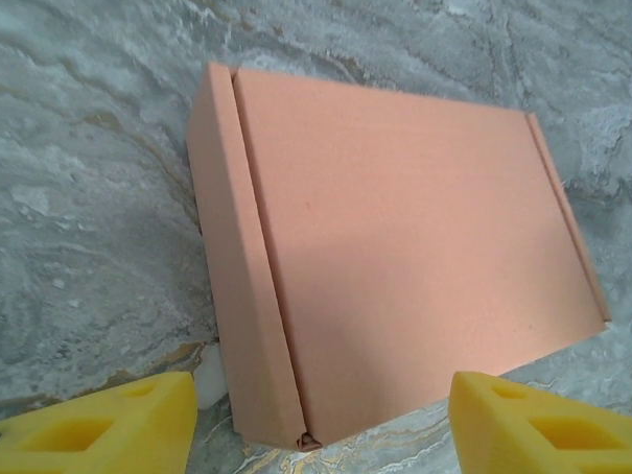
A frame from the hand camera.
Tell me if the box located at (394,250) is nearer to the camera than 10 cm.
No
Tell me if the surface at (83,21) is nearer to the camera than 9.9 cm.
No
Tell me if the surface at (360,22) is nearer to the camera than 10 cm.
No
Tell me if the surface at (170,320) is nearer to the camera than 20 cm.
Yes
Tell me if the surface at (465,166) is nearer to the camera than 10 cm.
No
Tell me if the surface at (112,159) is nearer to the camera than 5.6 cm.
No
